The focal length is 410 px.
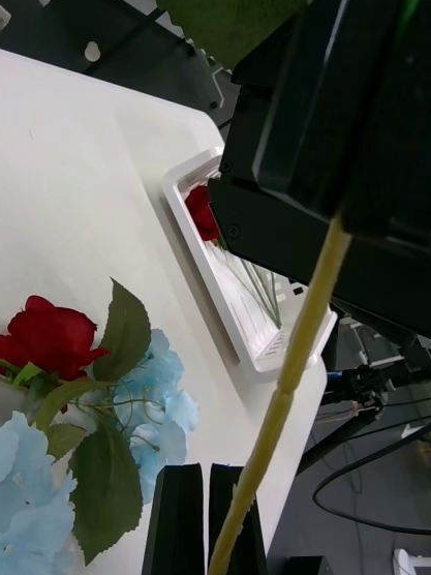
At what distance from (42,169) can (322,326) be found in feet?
1.78

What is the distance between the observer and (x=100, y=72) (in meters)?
1.99

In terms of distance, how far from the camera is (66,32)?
186.2 cm

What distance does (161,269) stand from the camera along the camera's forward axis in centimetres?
57.2

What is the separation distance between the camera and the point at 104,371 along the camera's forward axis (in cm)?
35.7

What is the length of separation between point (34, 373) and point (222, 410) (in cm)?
33.6

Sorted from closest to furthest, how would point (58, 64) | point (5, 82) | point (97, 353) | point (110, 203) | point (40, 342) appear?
point (40, 342), point (97, 353), point (5, 82), point (110, 203), point (58, 64)

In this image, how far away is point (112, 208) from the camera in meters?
0.53

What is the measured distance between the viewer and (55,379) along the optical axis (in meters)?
0.31

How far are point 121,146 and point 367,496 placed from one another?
330.7 centimetres

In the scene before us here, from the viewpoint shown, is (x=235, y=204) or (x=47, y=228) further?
(x=47, y=228)

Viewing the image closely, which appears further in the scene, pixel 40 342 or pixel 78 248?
pixel 78 248

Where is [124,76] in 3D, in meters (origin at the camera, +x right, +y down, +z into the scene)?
(-0.503, -1.172, 2.186)

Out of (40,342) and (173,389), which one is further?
(173,389)

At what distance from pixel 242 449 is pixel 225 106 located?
3429 millimetres

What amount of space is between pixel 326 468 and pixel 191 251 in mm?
2468

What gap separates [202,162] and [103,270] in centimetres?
24.2

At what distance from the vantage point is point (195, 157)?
0.61 meters

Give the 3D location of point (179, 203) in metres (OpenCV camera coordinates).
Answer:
(-0.055, -0.127, 0.607)

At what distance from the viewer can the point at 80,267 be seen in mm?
443

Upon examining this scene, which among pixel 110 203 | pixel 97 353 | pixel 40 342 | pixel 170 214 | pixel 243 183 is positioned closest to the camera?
pixel 243 183

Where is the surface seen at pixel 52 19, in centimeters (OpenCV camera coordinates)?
(-75.1, -123.6, 179.4)

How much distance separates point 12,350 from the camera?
0.31 meters
